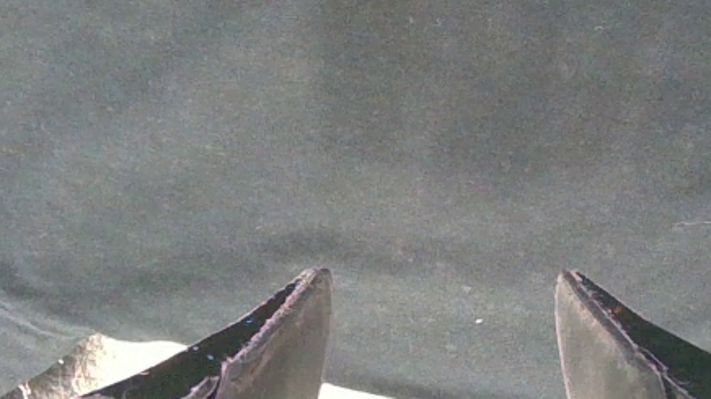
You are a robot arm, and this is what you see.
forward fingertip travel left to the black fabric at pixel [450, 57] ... 6 cm
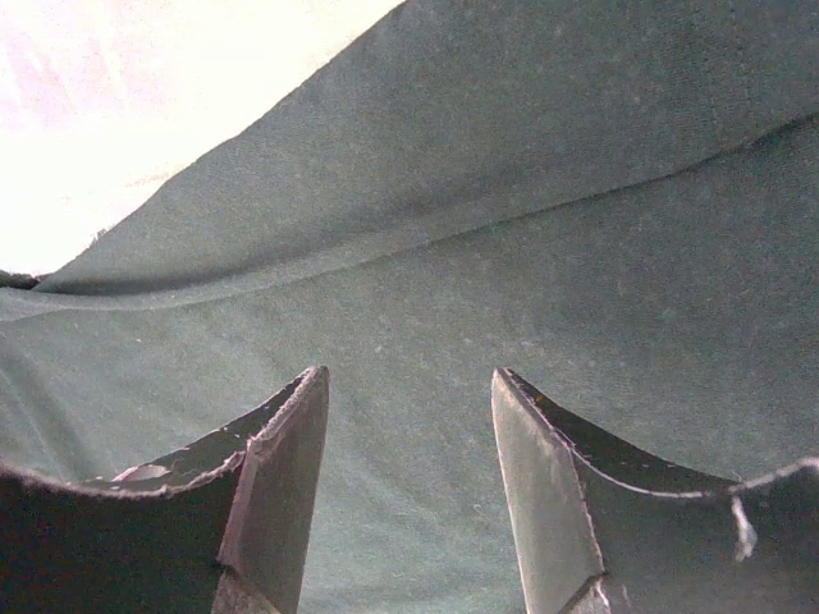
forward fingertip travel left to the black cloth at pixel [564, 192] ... 3 cm
